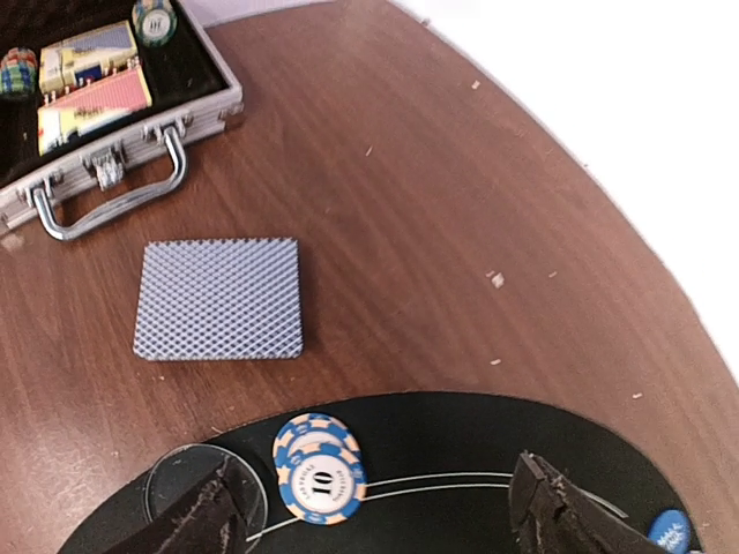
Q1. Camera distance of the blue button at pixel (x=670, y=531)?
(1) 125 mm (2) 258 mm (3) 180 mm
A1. (3) 180 mm

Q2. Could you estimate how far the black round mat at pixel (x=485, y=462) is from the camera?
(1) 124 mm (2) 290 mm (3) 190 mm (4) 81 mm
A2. (3) 190 mm

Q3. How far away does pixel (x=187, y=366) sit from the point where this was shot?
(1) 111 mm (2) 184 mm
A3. (2) 184 mm

